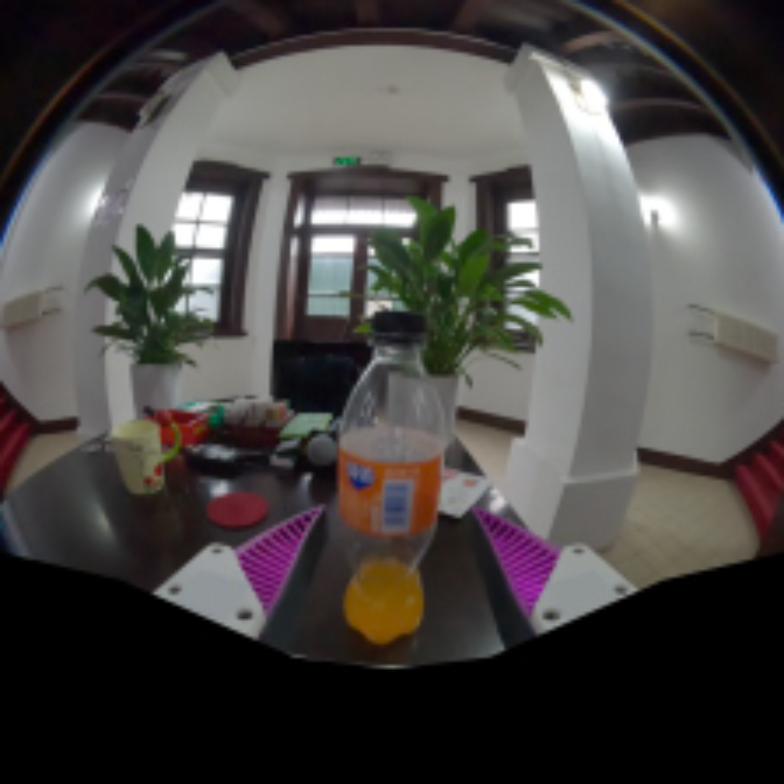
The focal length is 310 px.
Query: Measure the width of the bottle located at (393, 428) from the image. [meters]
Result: Around 0.051 meters
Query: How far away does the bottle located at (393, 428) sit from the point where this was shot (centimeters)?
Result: Around 15.0 centimeters
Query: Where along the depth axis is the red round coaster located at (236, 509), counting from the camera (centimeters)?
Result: Around 34.6 centimeters
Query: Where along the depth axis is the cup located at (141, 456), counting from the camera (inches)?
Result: Around 12.2 inches
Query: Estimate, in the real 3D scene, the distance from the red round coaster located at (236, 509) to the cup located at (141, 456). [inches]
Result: Around 6.5 inches
